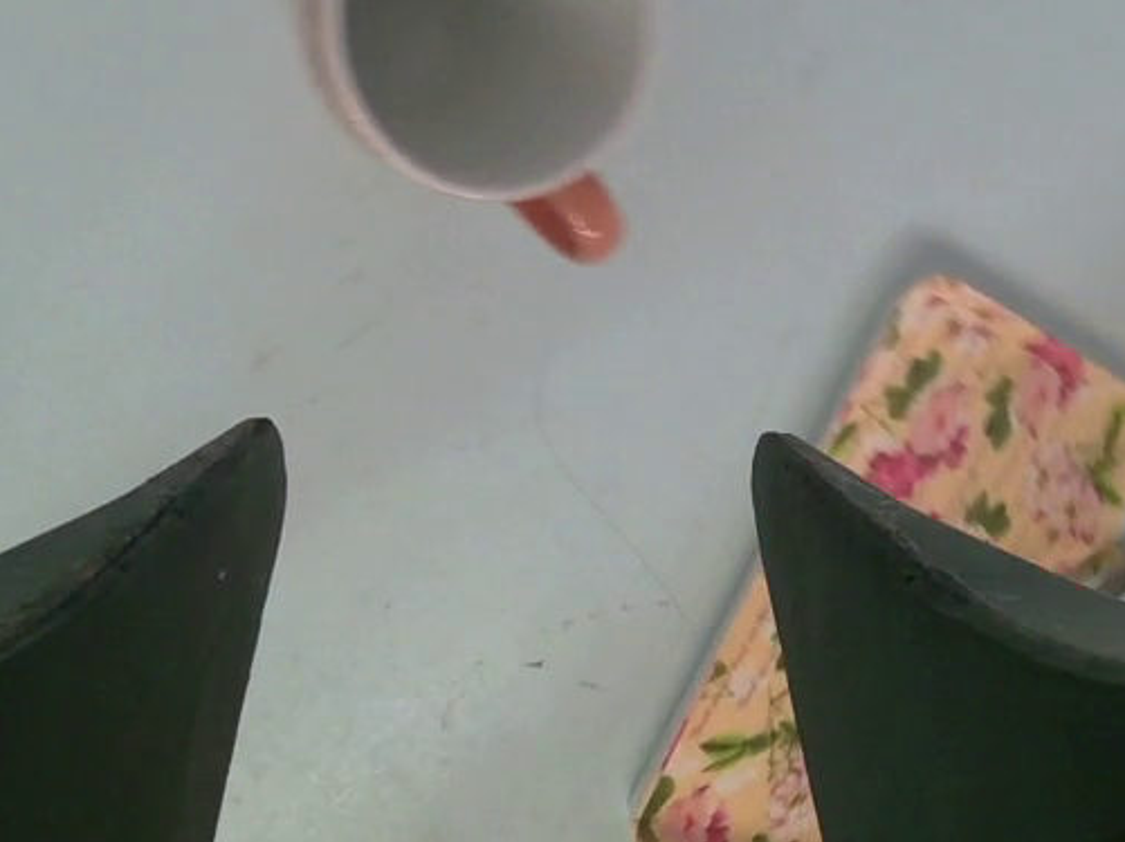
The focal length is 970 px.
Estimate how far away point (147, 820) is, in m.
0.097
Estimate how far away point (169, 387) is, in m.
0.315
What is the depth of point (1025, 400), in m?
0.472
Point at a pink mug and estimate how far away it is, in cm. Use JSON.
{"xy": [481, 12], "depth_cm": 28.9}
